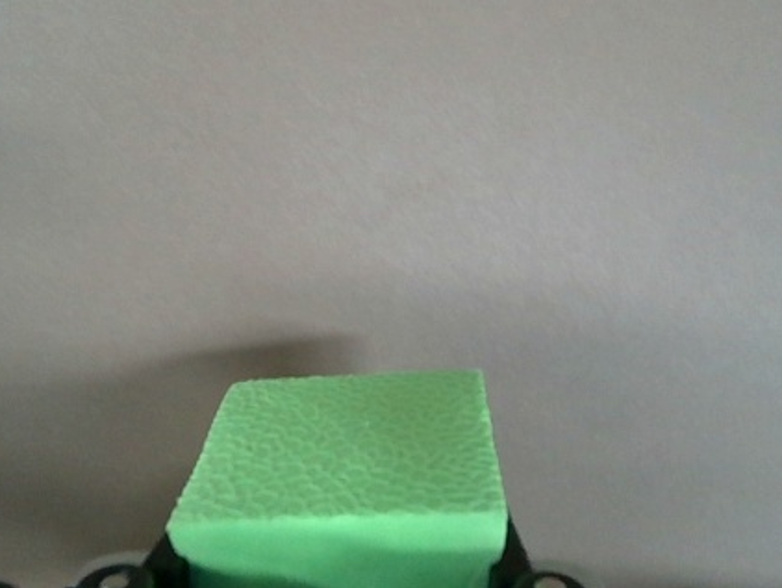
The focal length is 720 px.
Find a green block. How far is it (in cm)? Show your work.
Position in the image: (338, 524)
Endpoints: (177, 549), (505, 537)
Size in the image = √((505 − 177)² + (549 − 537)²) = 328 px
Physical size ≈ 5.4 cm
Distance from the camera = focal length × physical size / size in the image = 720 × 5.4 / 328 = 11.9 cm
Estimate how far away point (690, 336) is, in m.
0.252
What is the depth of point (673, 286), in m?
0.248
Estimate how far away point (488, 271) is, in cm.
22.7
